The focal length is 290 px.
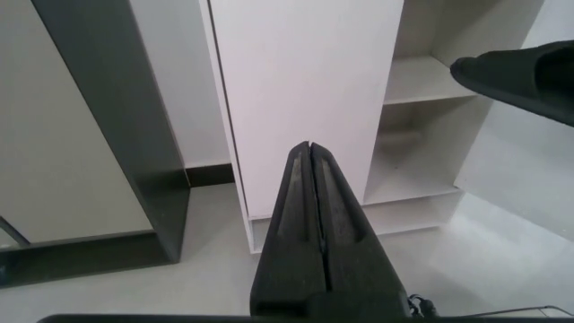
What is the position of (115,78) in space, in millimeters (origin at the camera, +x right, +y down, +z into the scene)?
(-274, -140, 461)

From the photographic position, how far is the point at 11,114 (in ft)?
1.25

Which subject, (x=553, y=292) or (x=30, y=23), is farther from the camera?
(x=553, y=292)

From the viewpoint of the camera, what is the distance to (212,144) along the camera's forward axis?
30.47 inches

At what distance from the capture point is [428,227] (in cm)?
69.7

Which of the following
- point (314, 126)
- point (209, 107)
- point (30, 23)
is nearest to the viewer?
point (30, 23)

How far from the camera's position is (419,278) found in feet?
2.08

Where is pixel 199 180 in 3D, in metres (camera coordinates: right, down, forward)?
(-0.251, 0.043, 0.838)

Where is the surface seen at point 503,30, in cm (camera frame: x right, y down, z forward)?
(35.8, -22.4, 47.7)

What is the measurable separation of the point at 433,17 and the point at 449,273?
0.56m

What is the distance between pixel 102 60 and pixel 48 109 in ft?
0.34

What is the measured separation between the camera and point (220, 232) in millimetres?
725

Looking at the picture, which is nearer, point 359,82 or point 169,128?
point 359,82

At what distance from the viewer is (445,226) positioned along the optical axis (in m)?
0.73

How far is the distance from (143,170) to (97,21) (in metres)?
0.25

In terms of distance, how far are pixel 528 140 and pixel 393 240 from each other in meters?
0.34

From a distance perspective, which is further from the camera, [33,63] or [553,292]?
[553,292]

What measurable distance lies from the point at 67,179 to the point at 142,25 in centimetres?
32.5

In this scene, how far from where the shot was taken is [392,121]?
798 mm

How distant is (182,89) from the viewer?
665 millimetres

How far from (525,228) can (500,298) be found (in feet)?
0.74

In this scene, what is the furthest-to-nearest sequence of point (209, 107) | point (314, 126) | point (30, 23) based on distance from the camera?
point (209, 107), point (314, 126), point (30, 23)

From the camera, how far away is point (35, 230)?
51.9 centimetres
